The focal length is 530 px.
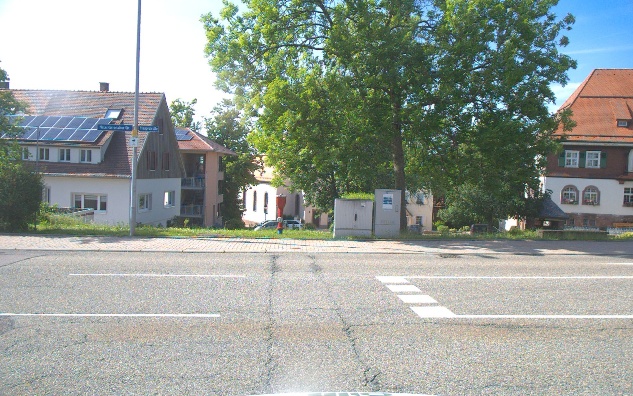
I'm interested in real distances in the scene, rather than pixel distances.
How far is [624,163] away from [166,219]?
46.7m

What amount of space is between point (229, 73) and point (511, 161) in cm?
957

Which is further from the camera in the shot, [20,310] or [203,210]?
[203,210]

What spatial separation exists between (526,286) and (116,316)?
6.47 metres

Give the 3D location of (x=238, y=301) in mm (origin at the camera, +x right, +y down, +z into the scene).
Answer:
(-1157, 1418, 7435)

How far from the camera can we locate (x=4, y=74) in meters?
17.4

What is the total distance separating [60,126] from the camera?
40307 millimetres

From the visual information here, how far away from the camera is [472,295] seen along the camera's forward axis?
8.20 metres

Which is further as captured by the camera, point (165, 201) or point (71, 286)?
point (165, 201)

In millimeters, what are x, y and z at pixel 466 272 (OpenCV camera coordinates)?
(2827, 1440, 10392)

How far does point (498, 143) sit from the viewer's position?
618 inches

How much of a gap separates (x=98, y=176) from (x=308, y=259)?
3022 centimetres

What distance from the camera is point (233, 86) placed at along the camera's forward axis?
1788 cm

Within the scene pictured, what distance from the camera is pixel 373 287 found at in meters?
8.69

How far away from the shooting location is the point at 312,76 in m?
17.0

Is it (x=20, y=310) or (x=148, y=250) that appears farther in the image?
(x=148, y=250)

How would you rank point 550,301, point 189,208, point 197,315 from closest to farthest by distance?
point 197,315, point 550,301, point 189,208

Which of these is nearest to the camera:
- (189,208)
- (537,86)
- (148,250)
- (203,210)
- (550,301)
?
(550,301)

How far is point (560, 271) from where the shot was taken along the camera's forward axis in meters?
10.8

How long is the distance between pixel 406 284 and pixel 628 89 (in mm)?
62305

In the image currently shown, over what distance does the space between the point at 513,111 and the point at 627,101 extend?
52.0 m

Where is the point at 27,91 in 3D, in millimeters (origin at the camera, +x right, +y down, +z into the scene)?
(-24115, -8043, 43634)

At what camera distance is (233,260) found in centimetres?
1168
